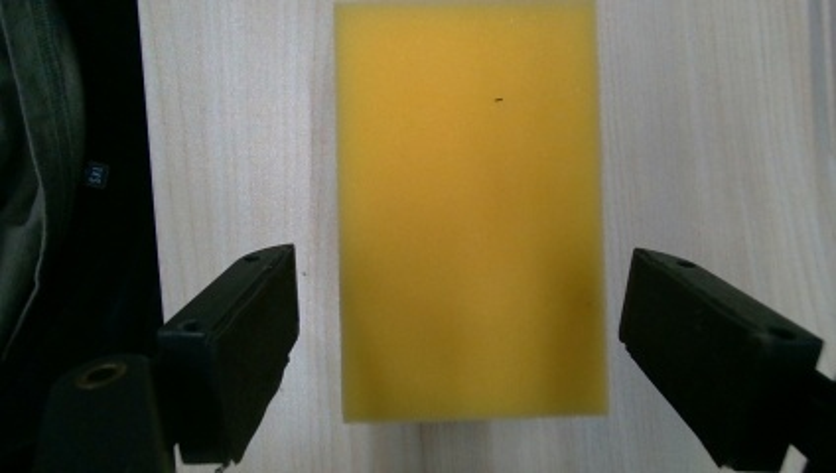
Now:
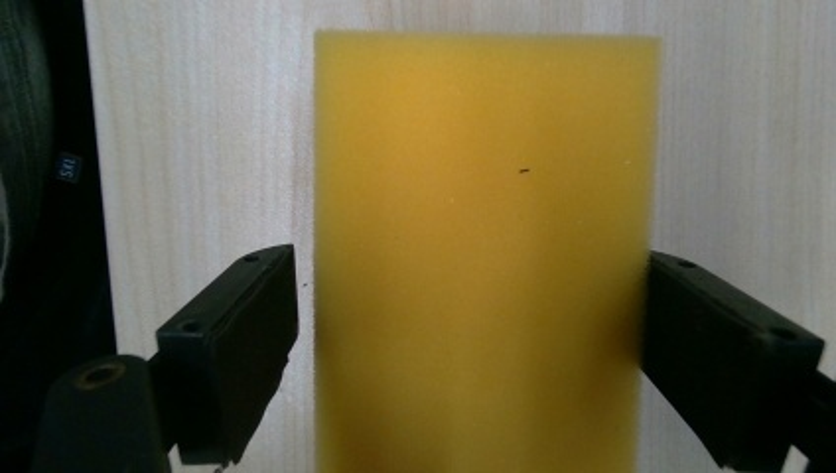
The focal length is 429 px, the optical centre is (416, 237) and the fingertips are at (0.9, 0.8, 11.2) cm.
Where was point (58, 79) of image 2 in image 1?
[89, 97]
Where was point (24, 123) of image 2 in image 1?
[61, 133]
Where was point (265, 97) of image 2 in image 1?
[286, 76]
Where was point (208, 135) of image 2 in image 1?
[239, 122]
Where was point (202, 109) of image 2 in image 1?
[234, 97]
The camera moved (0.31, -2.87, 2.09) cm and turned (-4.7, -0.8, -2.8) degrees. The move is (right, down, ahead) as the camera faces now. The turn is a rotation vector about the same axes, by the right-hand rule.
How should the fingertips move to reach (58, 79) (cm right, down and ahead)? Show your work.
Same point in image 1: (89, 97)
Lens distortion: small
Without the rotation = (89, 97) rotated by (4.7, 0.8, 2.8) degrees = (96, 42)
Parallax in x = 96 − 58 = 38 px
Pixels from centre = 96 − 416 = -320 px
Depth = (focal length × move right − pixels from centre × move ahead) / parallax = (429 × 0.31 − (-320) × 2.09) / 38 = (132.99 − (-668.8)) / 38 = 801.79 / 38 = 21.1 cm
Right of the camera ≈ -17.8 cm
Down from the camera ≈ -7.9 cm
From the fingertips = (right, down, depth) − fingertips = (-17.8, -7.9, 21.1) − (0.9, 0.8, 11.2) = (-18.7, -8.7, 9.9) cm
Between the fingers? no
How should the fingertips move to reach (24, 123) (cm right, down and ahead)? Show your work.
Same point in image 1: (61, 133)
Lens distortion: small
Without the rotation = (61, 133) rotated by (4.7, 0.8, 2.8) degrees = (69, 79)
Parallax in x = 69 − 24 = 45 px
Pixels from centre = 69 − 416 = -347 px
Depth = (focal length × move right − pixels from centre × move ahead) / parallax = (429 × 0.31 − (-347) × 2.09) / 45 = (132.99 − (-725.23)) / 45 = 858.22 / 45 = 19.1 cm
Right of the camera ≈ -17.6 cm
Down from the camera ≈ -5.2 cm
From the fingertips = (right, down, depth) − fingertips = (-17.6, -5.2, 19.1) − (0.9, 0.8, 11.2) = (-18.5, -6.0, 7.9) cm
Between the fingers? no
